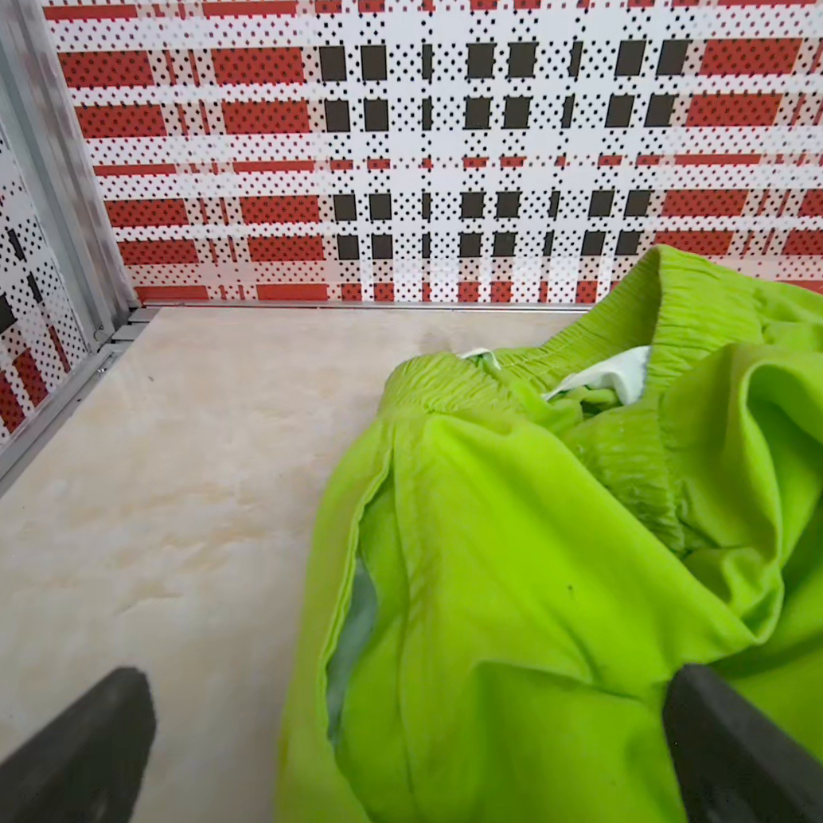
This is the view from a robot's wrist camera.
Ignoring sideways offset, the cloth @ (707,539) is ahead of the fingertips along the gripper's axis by 6.6 centimeters.
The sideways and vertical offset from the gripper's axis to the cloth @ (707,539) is 9.5 centimeters right and 2.5 centimeters down.
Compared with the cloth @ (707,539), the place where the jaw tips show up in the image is lower.
